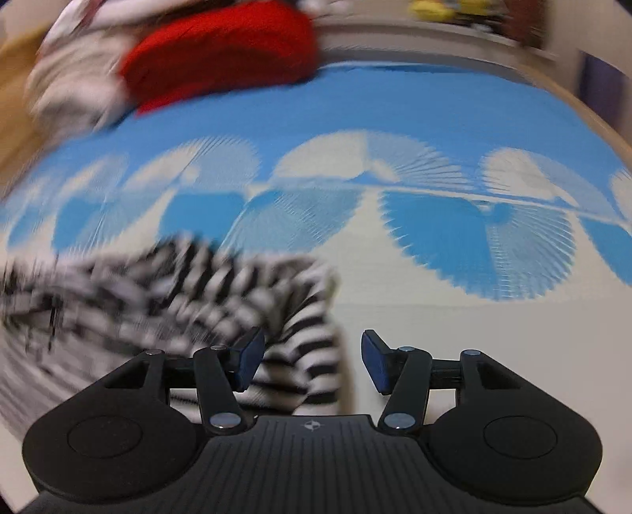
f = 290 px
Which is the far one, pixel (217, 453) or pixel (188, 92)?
Pixel (188, 92)
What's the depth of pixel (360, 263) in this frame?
0.280 m
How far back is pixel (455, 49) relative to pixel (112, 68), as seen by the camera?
0.218 m
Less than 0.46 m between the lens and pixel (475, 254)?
Yes
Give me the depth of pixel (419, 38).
0.841 m
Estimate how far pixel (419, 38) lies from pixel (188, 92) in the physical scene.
0.873 m
